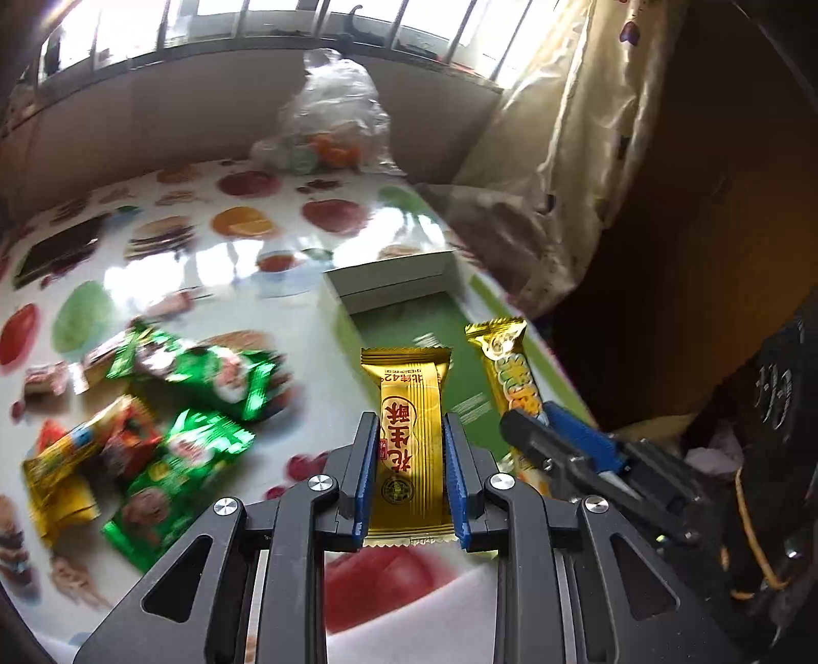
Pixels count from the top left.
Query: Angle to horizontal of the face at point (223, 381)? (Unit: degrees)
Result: 15
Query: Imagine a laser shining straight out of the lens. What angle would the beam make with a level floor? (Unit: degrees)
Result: 48
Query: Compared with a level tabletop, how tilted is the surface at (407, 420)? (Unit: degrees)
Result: 18
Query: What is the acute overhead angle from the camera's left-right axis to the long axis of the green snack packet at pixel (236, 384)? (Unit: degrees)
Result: 1
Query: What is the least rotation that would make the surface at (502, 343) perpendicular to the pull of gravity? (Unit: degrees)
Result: 37
